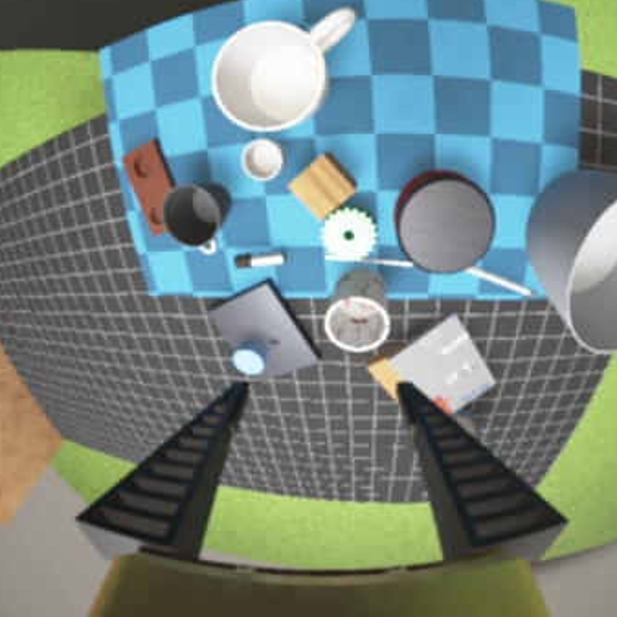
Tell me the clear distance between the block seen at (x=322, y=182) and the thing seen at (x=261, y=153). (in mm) 14 millimeters
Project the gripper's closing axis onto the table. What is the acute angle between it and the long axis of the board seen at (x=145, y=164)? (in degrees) 74°
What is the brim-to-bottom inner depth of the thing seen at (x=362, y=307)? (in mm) 50 millimeters
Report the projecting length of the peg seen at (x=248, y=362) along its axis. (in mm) 19 millimeters
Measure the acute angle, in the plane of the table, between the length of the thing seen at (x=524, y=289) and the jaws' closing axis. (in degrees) 15°
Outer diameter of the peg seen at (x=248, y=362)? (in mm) 33 millimeters
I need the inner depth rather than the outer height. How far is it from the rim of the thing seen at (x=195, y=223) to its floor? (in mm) 42 millimeters
